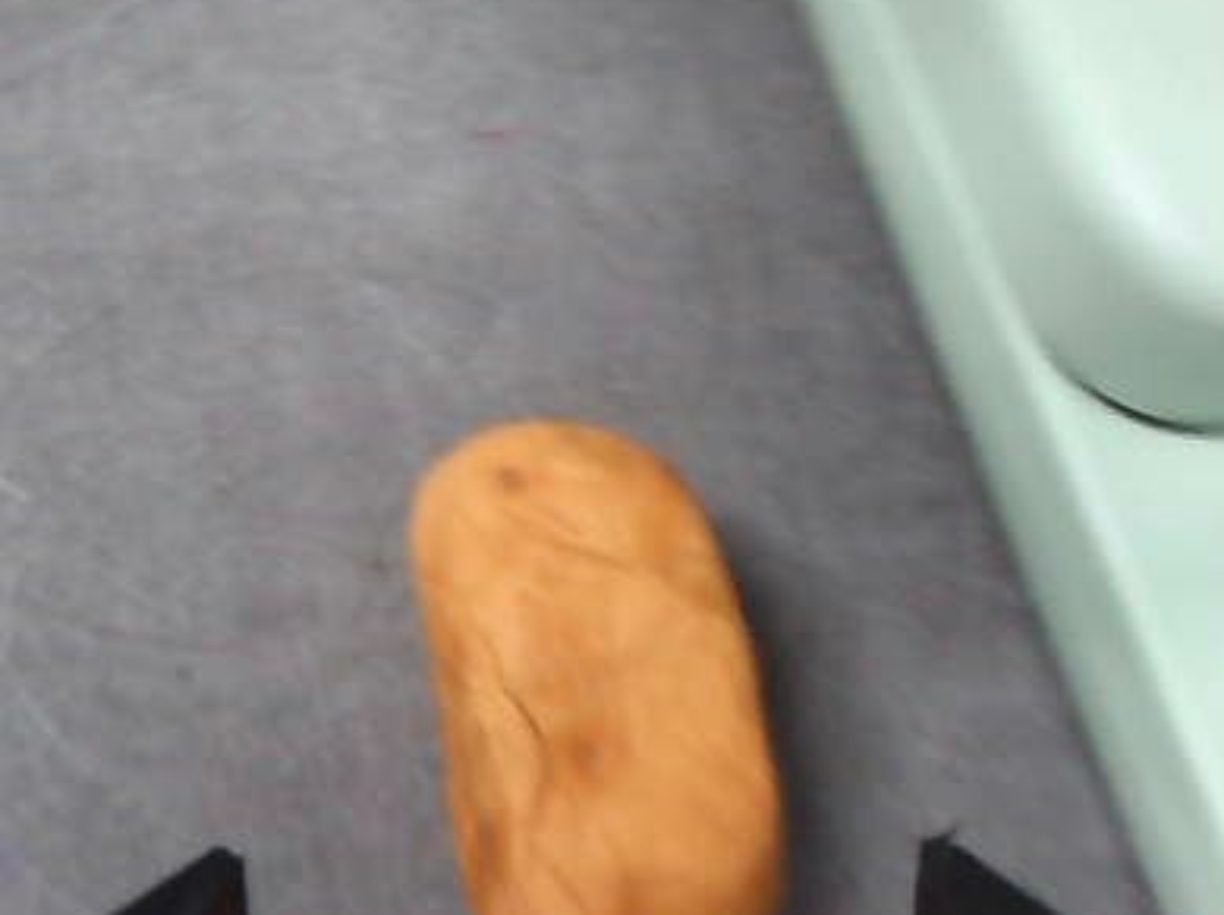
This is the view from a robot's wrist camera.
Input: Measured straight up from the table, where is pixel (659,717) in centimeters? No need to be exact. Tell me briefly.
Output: It's 5 centimeters up.
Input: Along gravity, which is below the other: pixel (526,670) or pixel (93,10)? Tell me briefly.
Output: Pixel (93,10) is lower.
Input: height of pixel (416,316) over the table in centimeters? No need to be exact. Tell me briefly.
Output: It's 0 centimeters up.
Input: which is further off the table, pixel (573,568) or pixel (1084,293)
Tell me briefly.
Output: Pixel (1084,293) is higher.
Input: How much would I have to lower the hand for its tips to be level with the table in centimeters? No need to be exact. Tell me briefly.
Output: I'd estimate 12 centimeters.
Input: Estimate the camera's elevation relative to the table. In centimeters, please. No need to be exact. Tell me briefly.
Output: It's 24 centimeters up.
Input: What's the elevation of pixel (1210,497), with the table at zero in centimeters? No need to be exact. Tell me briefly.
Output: Its height is 6 centimeters.
